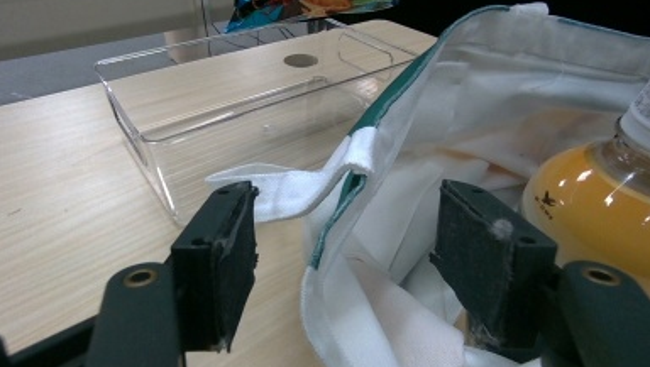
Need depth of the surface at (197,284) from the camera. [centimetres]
6.9 centimetres
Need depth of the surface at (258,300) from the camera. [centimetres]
23.3 centimetres
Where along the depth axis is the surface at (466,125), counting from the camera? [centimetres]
28.2 centimetres
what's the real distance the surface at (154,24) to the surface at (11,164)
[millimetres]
1305 millimetres
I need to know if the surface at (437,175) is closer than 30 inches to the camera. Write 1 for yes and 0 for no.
1
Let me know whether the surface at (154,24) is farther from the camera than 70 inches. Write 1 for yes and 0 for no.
0
